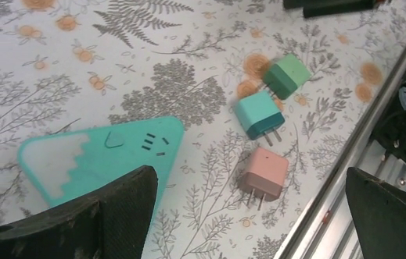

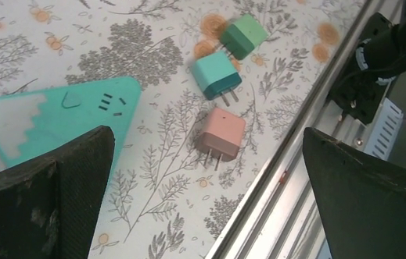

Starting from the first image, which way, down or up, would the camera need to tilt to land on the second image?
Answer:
down
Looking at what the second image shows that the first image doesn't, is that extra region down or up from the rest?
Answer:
down
